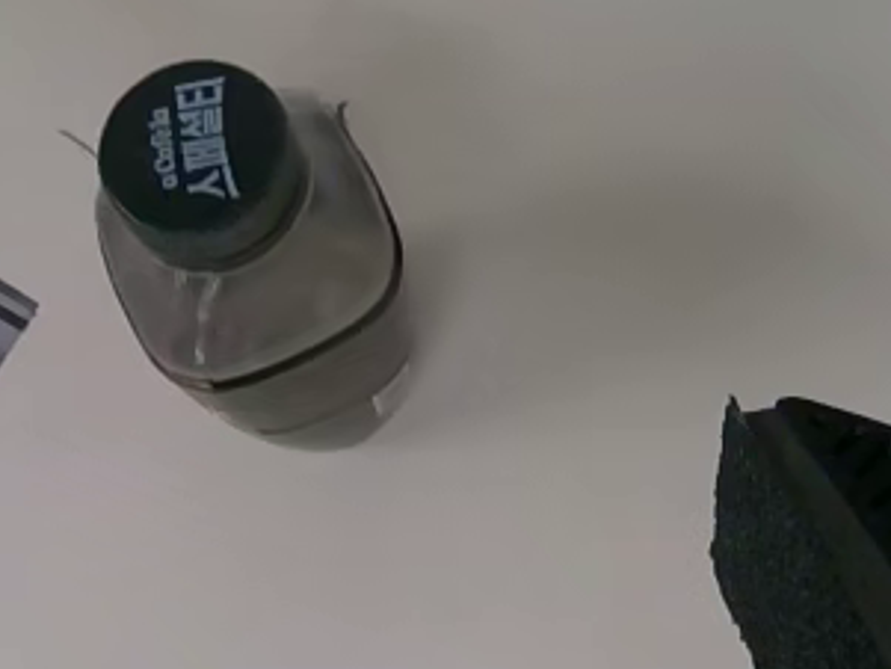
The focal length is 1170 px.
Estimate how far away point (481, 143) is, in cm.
39.8
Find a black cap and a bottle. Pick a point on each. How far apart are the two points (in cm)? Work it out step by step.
Black cap: pixel (202, 164), depth ≈ 22.4 cm
Bottle: pixel (247, 229), depth ≈ 22.7 cm
Difference in the image plane ≈ 1.5 cm
Depth difference = 22.7 − 22.4 = 0.3 cm
Total distance = √(difference in the image plane² + depth difference²) = √(1.5² + 0.3²) = 1.5 cm
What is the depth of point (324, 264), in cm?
24.9
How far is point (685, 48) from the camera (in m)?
0.401
